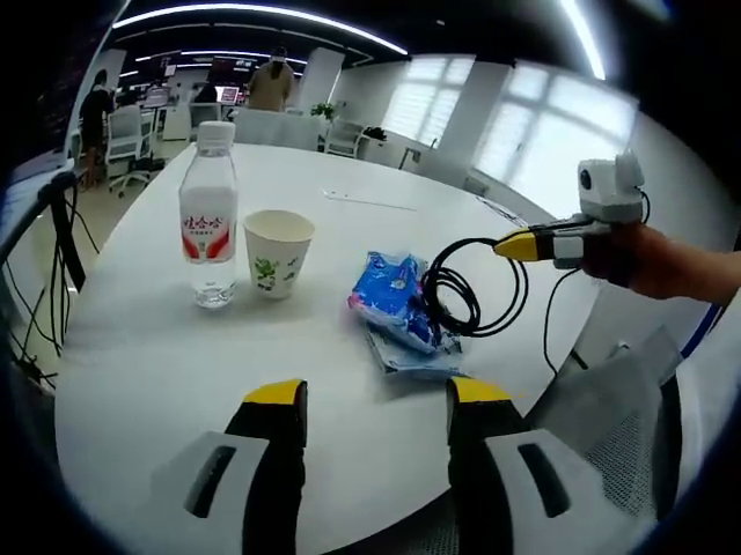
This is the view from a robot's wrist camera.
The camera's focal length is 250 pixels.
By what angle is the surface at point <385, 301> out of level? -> 12°
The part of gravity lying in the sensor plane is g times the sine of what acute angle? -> 56°
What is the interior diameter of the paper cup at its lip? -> 6.0 cm
